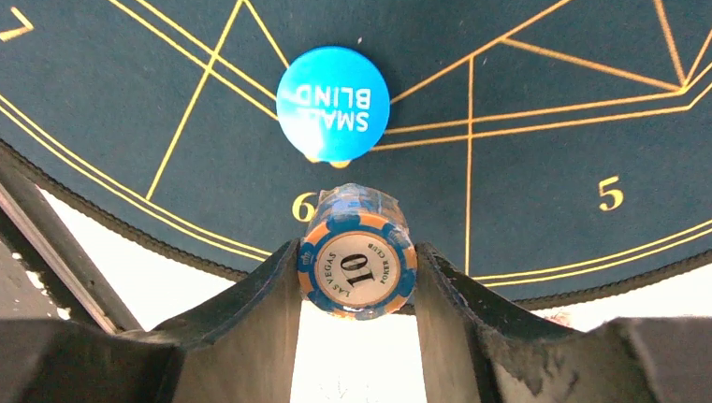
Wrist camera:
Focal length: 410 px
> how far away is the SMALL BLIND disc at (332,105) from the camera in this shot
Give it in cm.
17.8 cm
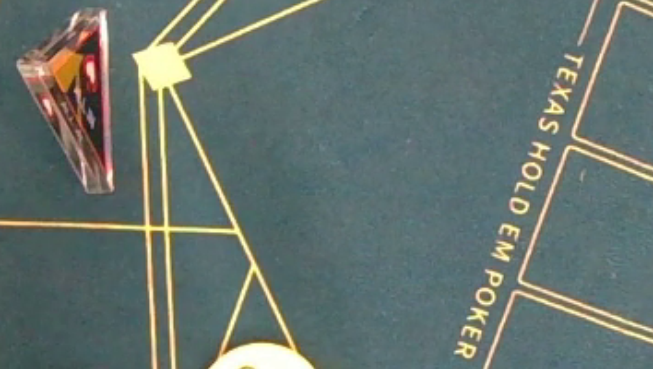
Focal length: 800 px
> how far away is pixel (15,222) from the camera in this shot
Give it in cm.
32.4 cm
